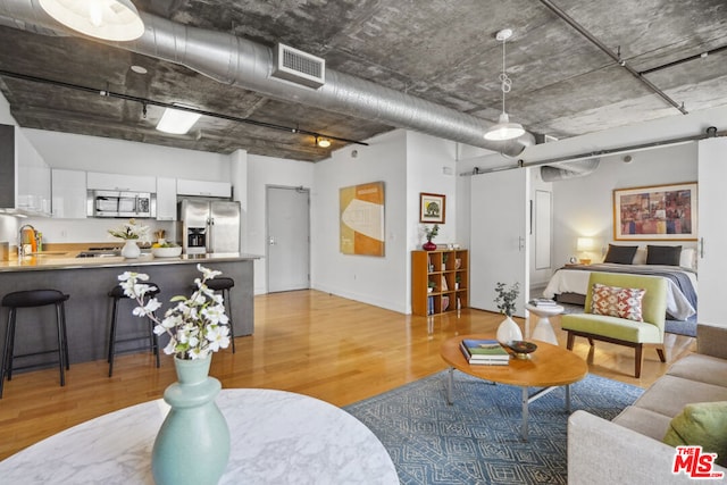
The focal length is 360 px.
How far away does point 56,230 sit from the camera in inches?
227

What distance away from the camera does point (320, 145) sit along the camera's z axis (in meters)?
6.32

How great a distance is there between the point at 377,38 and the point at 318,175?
15.7 feet

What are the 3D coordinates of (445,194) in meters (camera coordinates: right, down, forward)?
(1.38, -0.80, 6.03)

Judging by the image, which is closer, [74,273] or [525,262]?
[74,273]

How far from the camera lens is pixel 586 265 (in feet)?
21.4

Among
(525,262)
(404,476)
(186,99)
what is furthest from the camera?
(525,262)

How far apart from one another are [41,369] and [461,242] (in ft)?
18.4

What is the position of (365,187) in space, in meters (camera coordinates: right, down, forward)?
(0.03, -0.95, 6.23)

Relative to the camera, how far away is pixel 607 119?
5301 mm

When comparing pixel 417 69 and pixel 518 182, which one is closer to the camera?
pixel 417 69

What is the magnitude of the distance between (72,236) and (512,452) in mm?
6928

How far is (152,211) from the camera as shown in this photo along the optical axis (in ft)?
20.2

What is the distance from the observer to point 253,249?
722cm

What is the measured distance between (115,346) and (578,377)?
4.13 meters

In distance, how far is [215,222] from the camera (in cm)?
632

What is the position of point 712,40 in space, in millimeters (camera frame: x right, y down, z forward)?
(3046, -1763, 3129)

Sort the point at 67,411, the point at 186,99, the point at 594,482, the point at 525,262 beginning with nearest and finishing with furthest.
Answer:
the point at 594,482, the point at 67,411, the point at 186,99, the point at 525,262

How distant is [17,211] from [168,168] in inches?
107

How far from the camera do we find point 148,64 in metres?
3.43

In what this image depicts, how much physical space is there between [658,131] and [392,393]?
4044 mm

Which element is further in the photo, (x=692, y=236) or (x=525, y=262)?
(x=692, y=236)

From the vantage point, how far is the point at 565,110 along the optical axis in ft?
16.1
